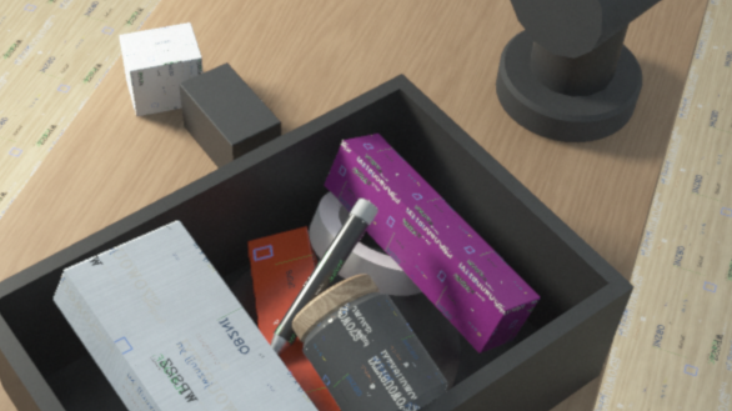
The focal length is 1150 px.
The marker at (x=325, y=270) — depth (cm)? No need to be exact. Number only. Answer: 81
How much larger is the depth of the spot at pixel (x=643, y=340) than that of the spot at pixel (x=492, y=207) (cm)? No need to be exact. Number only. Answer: 88
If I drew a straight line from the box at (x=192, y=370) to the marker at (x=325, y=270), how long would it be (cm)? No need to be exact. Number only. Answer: 14
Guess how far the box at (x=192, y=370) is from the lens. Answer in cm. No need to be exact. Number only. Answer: 72
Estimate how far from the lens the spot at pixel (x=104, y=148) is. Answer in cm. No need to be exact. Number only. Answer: 103
